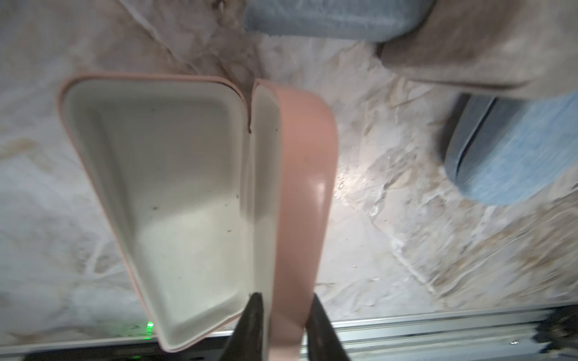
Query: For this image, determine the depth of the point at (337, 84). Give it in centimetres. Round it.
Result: The camera is 11 cm from the point at (337, 84).
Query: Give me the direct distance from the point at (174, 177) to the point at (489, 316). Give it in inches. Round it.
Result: I'd say 15 in.
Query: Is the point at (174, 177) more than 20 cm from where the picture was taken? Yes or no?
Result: no
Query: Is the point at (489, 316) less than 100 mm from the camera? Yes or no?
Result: no
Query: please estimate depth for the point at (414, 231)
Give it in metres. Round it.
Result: Close to 0.16 m.
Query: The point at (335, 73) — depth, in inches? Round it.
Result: Around 4 in.
